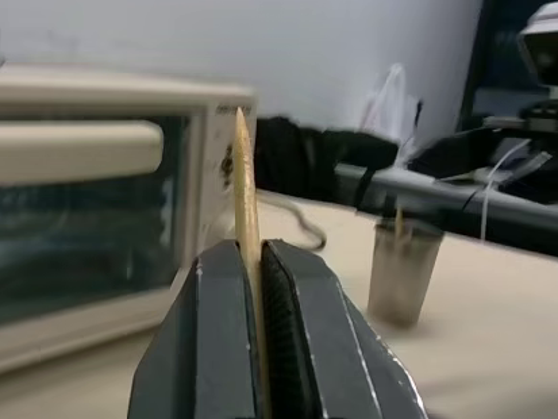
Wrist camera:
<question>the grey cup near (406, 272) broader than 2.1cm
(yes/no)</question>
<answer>Yes.</answer>
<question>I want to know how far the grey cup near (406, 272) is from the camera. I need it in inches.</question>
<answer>18.5in.</answer>
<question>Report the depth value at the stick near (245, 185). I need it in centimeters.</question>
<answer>11.0cm.</answer>
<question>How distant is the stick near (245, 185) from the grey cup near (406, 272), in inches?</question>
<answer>15.8in.</answer>
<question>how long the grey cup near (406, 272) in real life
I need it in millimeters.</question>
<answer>98mm.</answer>
